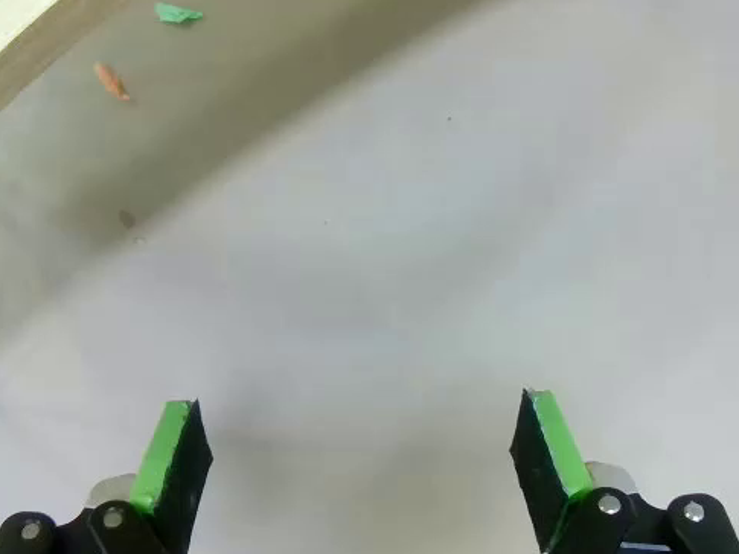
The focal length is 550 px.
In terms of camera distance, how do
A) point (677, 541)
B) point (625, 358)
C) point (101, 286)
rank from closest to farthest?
point (677, 541), point (625, 358), point (101, 286)

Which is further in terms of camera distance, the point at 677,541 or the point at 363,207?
the point at 363,207

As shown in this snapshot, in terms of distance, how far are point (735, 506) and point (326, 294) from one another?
22.8 cm

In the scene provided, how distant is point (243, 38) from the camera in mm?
248

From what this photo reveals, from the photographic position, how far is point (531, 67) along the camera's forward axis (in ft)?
0.77

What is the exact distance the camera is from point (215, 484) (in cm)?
23.7

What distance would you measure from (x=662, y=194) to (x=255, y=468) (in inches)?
8.79

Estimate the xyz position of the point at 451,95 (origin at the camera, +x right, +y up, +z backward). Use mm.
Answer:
(37, 82, -238)

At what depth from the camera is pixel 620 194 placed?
9.03 inches

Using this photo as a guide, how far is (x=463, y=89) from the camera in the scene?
9.36 inches

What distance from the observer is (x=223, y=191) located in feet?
0.80

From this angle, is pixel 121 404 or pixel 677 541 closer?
pixel 677 541

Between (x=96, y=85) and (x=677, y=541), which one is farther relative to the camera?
(x=96, y=85)

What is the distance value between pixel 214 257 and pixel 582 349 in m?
0.17

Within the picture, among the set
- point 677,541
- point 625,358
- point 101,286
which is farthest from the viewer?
point 101,286

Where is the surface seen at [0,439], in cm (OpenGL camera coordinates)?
(-20.3, -9.2, -24.9)

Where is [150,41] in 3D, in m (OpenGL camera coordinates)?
(-0.113, 0.122, -0.253)

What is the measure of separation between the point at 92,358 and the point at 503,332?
19.4cm

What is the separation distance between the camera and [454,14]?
9.45 inches

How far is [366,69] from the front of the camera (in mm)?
242

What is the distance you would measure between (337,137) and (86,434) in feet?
0.63

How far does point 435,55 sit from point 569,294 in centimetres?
12.3

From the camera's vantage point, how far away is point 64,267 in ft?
0.82
